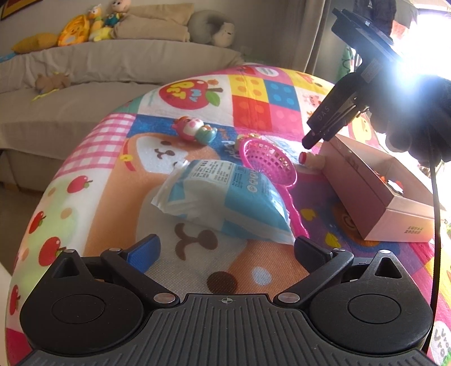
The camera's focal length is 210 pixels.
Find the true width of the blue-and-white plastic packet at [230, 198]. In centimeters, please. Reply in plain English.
A grasp on the blue-and-white plastic packet at [230, 198] requires a jaw opening of about 6.3 cm.
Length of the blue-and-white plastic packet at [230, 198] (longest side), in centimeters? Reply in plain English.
Based on the photo, the length of the blue-and-white plastic packet at [230, 198] is estimated at 10.7 cm.
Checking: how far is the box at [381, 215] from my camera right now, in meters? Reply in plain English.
The distance from the camera to the box at [381, 215] is 0.190 m.
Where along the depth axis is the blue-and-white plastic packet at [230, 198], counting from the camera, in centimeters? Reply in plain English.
The distance from the camera to the blue-and-white plastic packet at [230, 198] is 16.2 cm.
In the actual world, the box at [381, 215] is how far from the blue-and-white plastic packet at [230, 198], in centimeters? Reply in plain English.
The actual distance between the box at [381, 215] and the blue-and-white plastic packet at [230, 198] is close to 17.6 cm.
